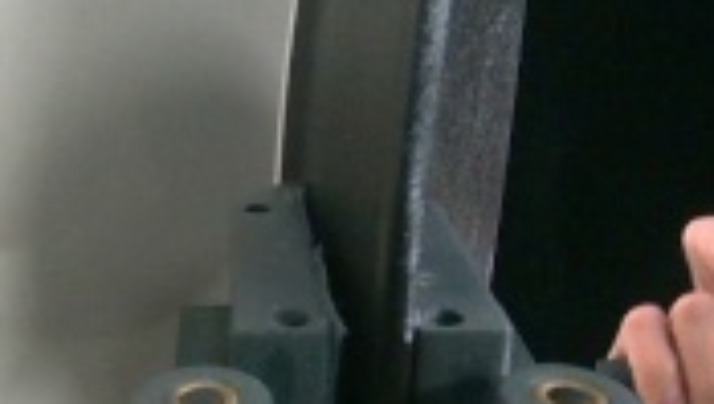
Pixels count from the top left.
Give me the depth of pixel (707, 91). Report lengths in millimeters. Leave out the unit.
964
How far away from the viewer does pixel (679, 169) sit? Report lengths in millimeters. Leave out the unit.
966
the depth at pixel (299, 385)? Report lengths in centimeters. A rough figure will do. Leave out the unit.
8
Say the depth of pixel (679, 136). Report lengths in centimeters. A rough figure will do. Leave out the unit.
97
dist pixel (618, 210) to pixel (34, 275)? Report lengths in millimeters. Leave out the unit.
910
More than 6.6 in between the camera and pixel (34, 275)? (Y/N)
N.
